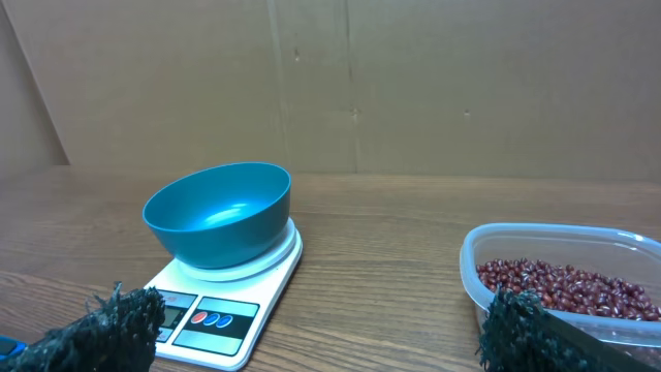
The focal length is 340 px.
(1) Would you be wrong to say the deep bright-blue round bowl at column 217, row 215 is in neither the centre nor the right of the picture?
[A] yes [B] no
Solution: B
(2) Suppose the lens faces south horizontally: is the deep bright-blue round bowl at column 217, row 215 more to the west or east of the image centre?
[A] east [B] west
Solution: A
